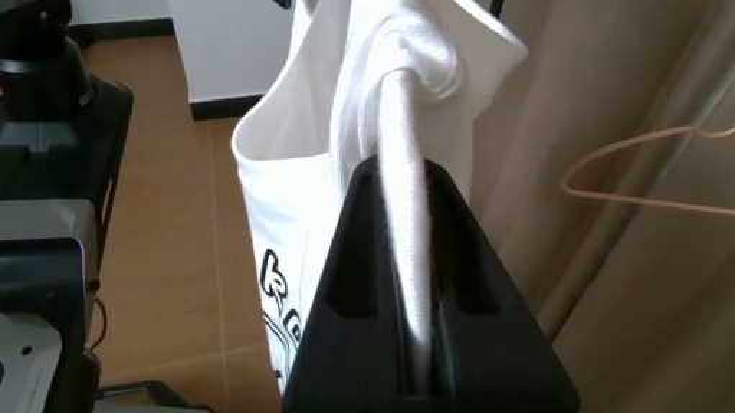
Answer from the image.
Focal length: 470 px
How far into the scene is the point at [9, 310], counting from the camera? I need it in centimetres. About 39.3 centimetres
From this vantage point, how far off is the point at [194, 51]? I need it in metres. About 1.761 metres
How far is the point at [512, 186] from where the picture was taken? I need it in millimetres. About 1022 millimetres
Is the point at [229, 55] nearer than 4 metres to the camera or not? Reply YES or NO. YES
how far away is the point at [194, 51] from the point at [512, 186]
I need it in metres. About 1.351 metres
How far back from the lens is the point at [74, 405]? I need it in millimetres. About 403 millimetres
